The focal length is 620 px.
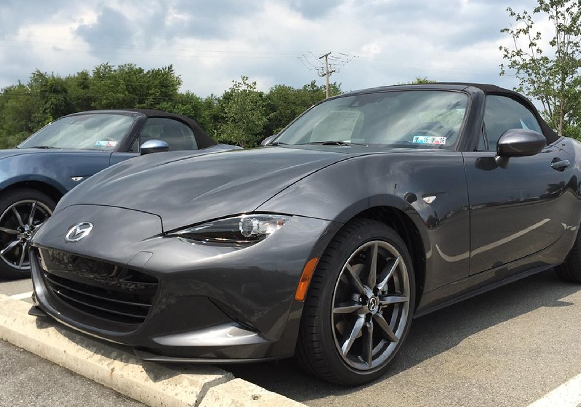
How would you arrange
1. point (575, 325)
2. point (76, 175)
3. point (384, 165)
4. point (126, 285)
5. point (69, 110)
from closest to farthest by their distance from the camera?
1. point (126, 285)
2. point (384, 165)
3. point (575, 325)
4. point (76, 175)
5. point (69, 110)

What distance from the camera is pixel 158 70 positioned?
7120 centimetres

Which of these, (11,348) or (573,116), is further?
(573,116)

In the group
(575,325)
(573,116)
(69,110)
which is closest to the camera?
(575,325)

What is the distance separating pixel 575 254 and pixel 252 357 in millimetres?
2980

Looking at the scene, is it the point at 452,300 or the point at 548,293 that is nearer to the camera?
the point at 452,300

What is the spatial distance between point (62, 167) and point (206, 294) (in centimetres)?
336

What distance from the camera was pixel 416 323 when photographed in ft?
12.1

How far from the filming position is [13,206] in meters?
4.85

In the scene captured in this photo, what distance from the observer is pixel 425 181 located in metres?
2.98

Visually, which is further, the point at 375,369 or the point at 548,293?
the point at 548,293

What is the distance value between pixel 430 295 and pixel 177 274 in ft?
4.38

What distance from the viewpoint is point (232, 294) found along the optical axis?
7.56 ft

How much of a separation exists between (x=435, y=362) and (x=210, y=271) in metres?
1.31

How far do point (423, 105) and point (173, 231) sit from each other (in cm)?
189

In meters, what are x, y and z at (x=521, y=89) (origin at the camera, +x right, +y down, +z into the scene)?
(8.02, -3.94, 21.49)

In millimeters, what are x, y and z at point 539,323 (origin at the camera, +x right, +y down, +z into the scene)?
(1454, 702, 3601)

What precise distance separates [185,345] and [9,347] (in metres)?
1.35

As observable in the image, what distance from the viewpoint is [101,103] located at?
226 ft

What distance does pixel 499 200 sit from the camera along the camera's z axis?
3.39 m

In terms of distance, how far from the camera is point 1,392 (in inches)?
102

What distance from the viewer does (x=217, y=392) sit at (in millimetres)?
2282

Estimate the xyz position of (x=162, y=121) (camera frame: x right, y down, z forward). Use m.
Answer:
(-1.29, -0.83, 6.25)
